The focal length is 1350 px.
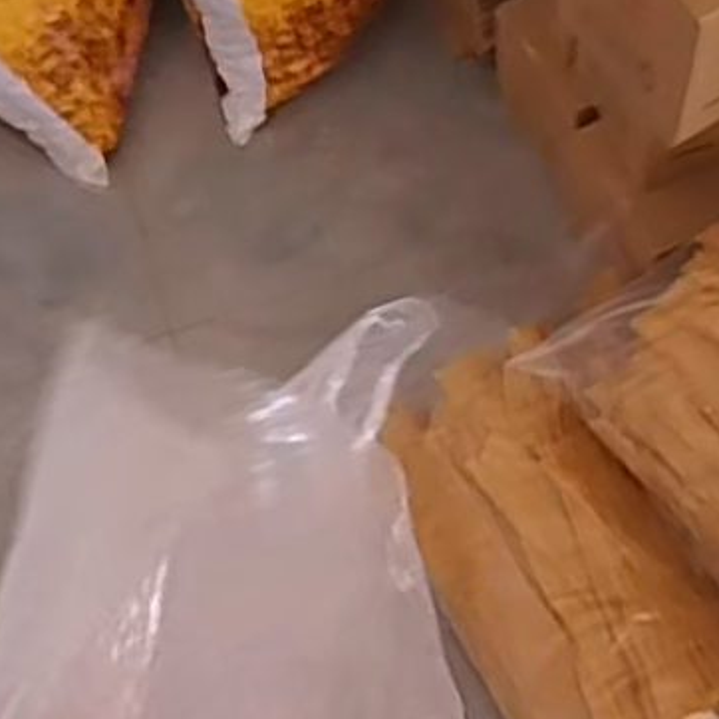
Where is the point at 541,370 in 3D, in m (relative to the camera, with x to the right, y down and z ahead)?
(0.176, 0.010, 1.300)

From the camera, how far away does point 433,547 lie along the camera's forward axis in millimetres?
1339

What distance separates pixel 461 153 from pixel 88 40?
481 mm

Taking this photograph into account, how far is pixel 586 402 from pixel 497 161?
49.3 centimetres

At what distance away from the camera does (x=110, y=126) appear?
5.140 feet

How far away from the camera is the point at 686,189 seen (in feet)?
4.406

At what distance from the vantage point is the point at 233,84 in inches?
62.71

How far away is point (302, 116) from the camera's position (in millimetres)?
1625

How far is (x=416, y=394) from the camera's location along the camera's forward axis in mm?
1312

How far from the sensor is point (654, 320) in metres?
1.162

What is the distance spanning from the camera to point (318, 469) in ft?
1.997

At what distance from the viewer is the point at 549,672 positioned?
1335mm

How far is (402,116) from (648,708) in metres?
0.790

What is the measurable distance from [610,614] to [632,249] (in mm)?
366

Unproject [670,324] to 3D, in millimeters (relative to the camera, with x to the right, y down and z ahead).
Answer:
(267, -30, 1143)

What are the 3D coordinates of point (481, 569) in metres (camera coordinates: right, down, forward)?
(0.120, 0.202, 1.333)

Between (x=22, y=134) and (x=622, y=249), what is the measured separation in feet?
2.358

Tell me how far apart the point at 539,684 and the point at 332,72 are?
0.760m
